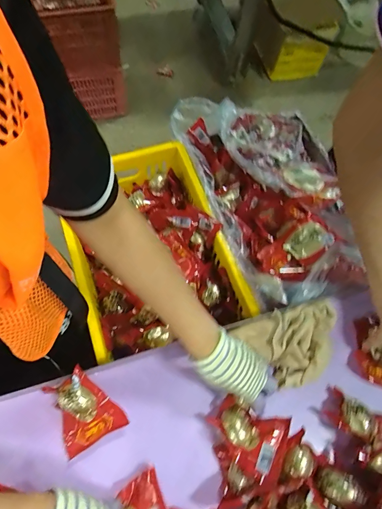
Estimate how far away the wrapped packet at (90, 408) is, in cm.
46.4
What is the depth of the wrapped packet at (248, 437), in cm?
45.5
